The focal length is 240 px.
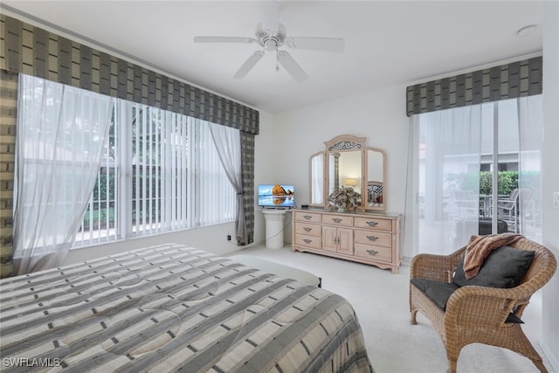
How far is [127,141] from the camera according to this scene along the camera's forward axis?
9.60ft

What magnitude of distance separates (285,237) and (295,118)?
238 cm

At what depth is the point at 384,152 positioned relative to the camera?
12.4 ft

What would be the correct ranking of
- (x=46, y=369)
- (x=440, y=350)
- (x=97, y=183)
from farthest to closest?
(x=97, y=183), (x=440, y=350), (x=46, y=369)

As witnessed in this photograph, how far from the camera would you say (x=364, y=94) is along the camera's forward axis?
396cm

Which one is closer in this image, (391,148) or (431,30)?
(431,30)

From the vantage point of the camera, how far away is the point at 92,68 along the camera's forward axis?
2498 mm

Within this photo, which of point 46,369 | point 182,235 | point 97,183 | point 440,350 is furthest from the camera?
point 182,235

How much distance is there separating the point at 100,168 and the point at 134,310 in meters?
2.17

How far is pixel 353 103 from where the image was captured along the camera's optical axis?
4.06 meters

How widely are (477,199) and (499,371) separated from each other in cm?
212

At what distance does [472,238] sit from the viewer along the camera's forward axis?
6.80 feet

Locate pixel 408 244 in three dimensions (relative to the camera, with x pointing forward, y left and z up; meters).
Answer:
(3.61, -1.92, -0.86)

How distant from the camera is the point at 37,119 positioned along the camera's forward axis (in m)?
2.23

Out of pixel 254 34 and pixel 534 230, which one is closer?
pixel 254 34

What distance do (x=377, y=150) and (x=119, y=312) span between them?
12.3 ft

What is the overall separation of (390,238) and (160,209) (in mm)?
3185

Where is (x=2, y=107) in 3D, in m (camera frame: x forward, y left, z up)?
(2.04, 2.34, 0.66)

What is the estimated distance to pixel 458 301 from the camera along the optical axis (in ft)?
4.87

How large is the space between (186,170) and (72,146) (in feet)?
4.50

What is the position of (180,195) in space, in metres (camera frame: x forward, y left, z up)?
(3.55, 1.45, -0.13)

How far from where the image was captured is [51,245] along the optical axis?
7.66 ft

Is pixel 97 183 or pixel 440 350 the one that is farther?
pixel 97 183
